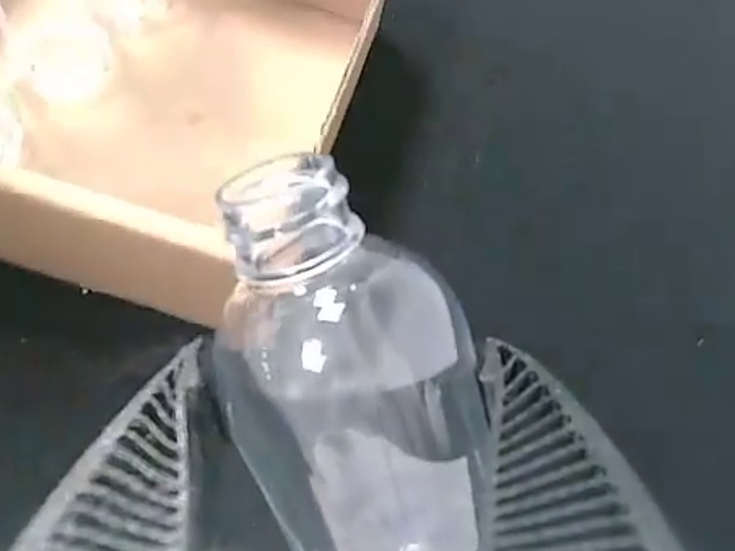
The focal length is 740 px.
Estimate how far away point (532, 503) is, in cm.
9.3
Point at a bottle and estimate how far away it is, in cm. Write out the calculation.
Position in the image: (348, 384)
Edges: (231, 432), (479, 389)
Apparent size = sqrt((479 - 231)^2 + (432 - 389)^2) = 252 px
True size ≈ 4.1 cm
Distance = focal length * true size / apparent size = 740 * 4.1 / 252 = 12.0 cm
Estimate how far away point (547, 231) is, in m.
0.263
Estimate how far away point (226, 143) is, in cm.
26.4
